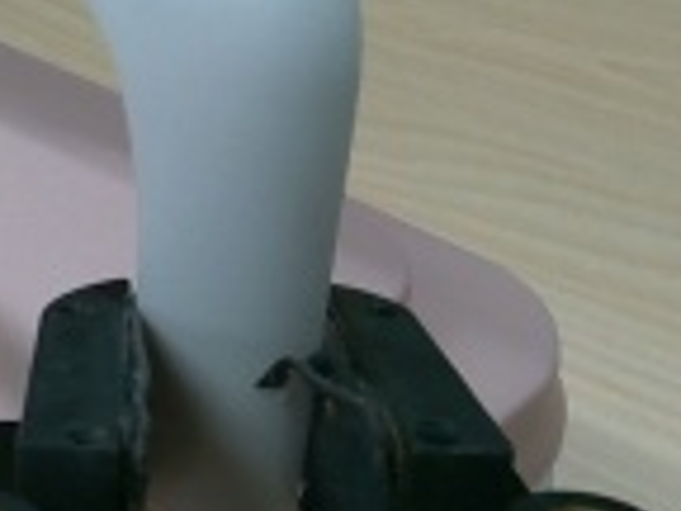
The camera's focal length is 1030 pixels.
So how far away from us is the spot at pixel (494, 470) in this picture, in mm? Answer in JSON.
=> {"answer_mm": 75}
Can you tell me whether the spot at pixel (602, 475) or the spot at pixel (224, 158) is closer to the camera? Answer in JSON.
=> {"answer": "spot at pixel (224, 158)"}
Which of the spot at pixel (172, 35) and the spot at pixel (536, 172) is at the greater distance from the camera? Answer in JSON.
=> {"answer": "spot at pixel (536, 172)"}
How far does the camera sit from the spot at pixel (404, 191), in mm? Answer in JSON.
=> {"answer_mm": 391}
